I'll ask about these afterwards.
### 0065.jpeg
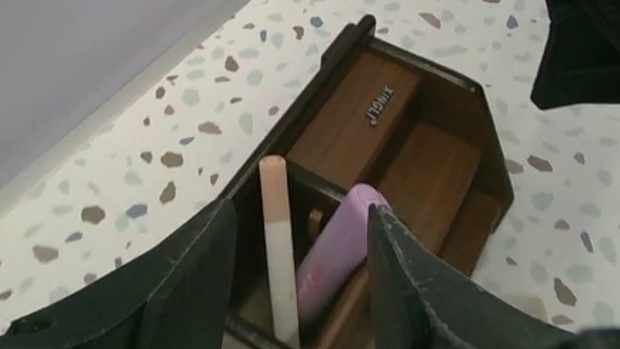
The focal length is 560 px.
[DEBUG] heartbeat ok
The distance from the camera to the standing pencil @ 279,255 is 10.7 inches.
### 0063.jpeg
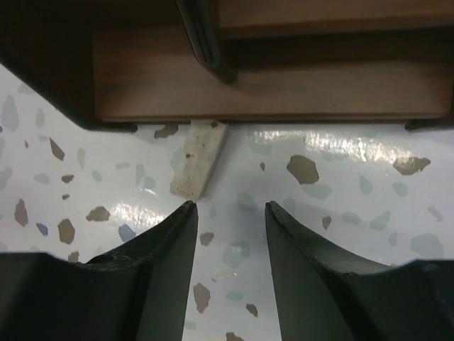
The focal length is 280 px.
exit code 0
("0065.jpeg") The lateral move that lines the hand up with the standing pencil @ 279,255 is 0.6 inches to the left.
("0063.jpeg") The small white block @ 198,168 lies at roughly 6.8 inches from the camera.
